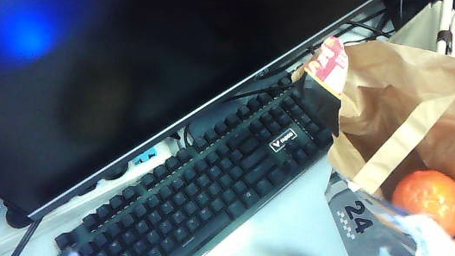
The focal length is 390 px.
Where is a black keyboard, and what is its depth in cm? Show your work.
Position in the image: (152, 230)
Opposite edges: (168, 159), (224, 237)
Apparent size = √((224 - 168)² + (237 - 159)²) = 96 px
Actual size ≈ 13.2 cm
Distance = focal length · actual size / apparent size = 390 · 13.2 / 96 = 53.6 cm
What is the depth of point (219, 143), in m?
0.57
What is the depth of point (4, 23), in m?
0.26
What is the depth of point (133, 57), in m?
0.35
